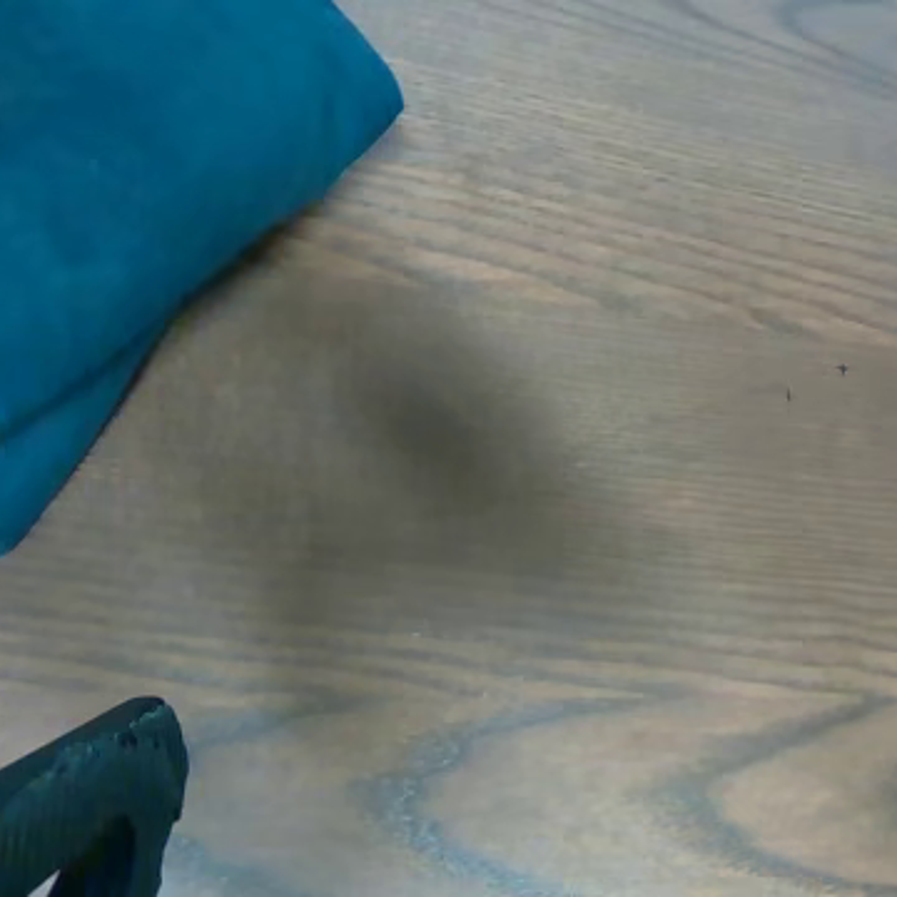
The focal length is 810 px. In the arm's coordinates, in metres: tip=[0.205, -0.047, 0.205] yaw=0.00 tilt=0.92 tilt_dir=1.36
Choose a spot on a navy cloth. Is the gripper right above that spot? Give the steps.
Navy cloth: at (41, 153)
Where the gripper would land: (398, 795)
Offset right in the image: about -0.140 m
Offset up in the image: about 0.187 m
Image right, in the arm's axes = (cos(yaw), sin(yaw)) = (cos(0.00), sin(0.00)) = (1.000, 0.000)
Image up, in the arm's axes = (-sin(yaw), cos(yaw)) = (0.000, 1.000)
Move = offset right * image right + offset up * image up = -0.140 * (1.000, 0.000) + 0.187 * (0.000, 1.000) = (-0.140, 0.187) m
Target = tip + move = (0.205, -0.047) + (-0.140, 0.187) = (0.065, 0.140) m
Length of the move = sqrt((-0.140)^2 + 0.187^2) = 0.234 m
Lined up (within 0.02 m)? 0.234 >= 0.02, so no
